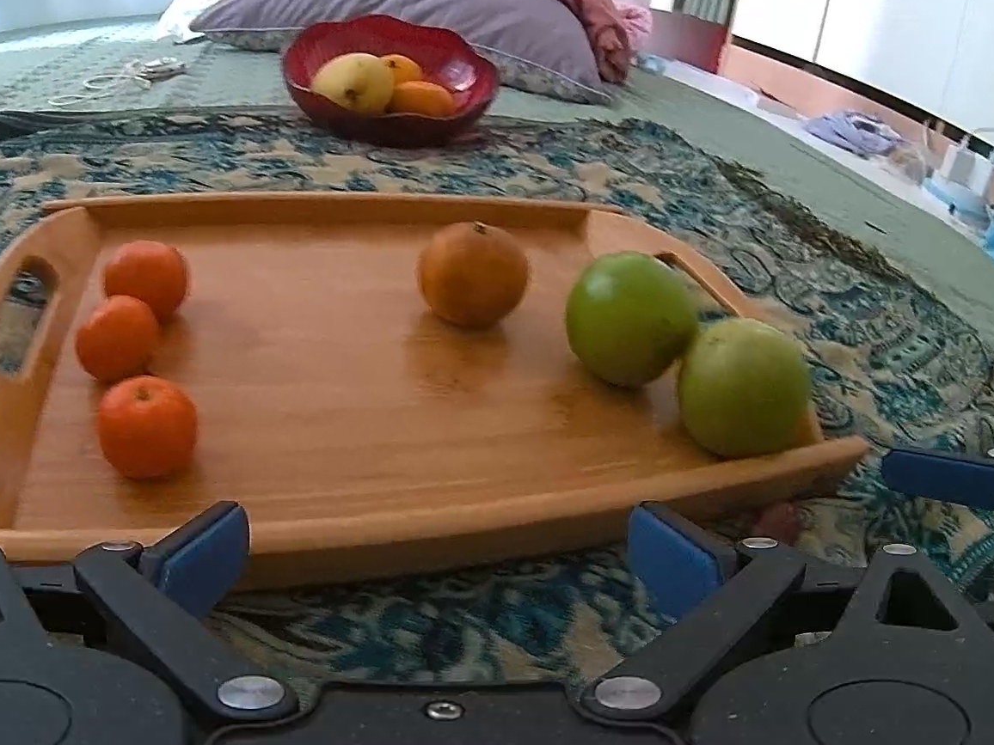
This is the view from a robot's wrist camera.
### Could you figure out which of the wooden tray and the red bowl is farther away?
red bowl

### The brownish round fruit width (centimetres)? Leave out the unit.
5.1

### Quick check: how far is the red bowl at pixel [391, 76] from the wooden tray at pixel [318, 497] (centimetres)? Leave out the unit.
46.8

